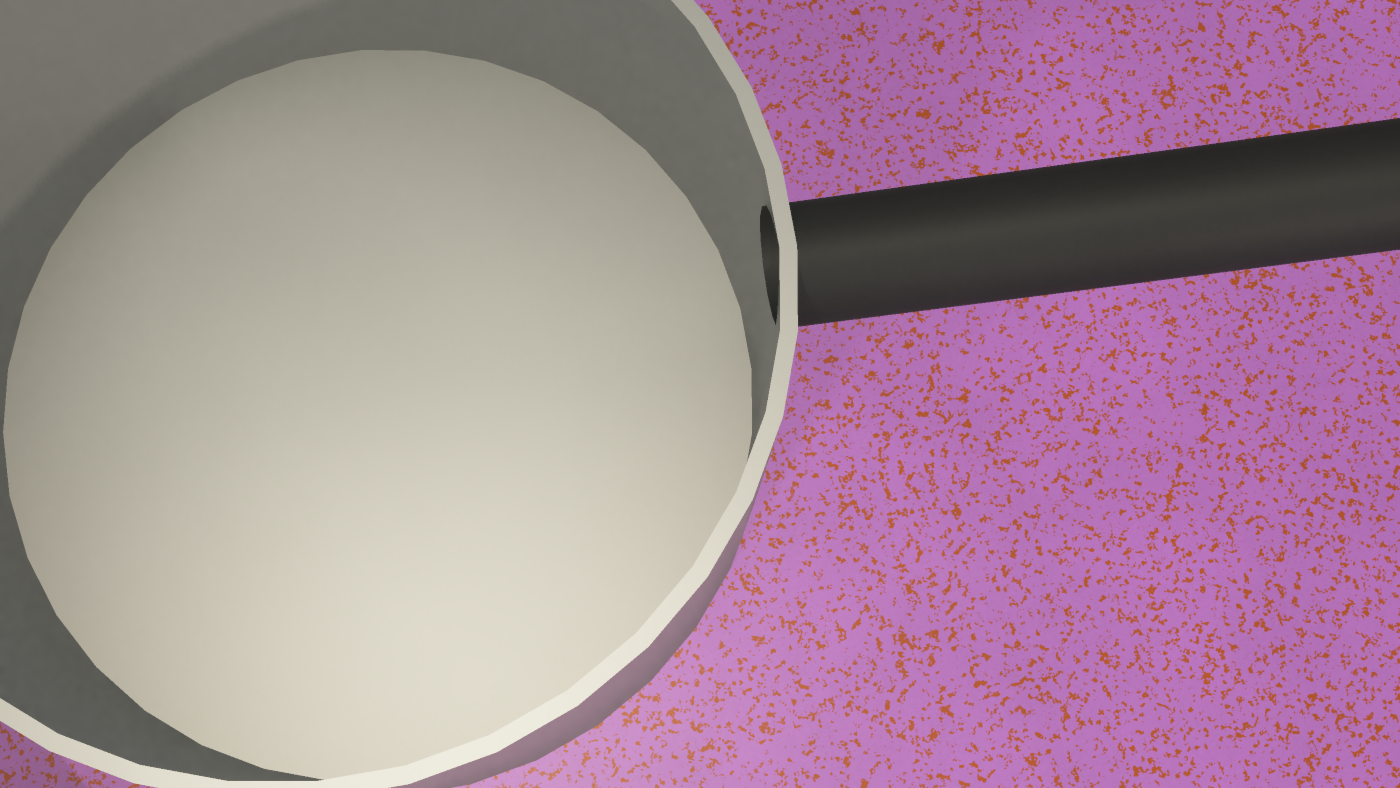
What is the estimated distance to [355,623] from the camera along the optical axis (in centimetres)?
42.2

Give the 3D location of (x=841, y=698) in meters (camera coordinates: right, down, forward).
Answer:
(0.029, 0.063, 0.423)

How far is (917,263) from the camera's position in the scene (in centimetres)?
34.2

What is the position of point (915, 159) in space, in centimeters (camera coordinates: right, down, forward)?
(4.7, -5.2, 44.8)

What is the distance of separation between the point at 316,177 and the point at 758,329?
10.8 centimetres

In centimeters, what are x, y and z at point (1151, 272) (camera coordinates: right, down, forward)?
(7.5, -2.0, 34.1)

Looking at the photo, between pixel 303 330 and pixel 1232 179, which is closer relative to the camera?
pixel 1232 179

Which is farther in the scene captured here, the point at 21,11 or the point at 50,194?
the point at 50,194

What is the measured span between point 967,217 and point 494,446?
132mm

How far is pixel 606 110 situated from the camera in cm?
44.1

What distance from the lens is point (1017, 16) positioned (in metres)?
0.455

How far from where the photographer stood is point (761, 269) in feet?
1.245

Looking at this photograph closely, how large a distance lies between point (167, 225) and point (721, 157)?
13.1cm

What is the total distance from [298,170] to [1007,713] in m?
0.191

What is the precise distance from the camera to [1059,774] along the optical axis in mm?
419

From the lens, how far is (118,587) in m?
0.424

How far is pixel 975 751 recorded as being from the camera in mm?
420

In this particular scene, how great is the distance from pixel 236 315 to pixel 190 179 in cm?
3.3

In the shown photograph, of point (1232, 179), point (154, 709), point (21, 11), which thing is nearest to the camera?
point (1232, 179)

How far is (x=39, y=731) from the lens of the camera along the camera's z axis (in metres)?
0.327

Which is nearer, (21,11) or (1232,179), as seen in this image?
(1232,179)

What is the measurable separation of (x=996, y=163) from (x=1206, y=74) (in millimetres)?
52

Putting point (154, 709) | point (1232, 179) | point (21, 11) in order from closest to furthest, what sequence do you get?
point (1232, 179) → point (21, 11) → point (154, 709)
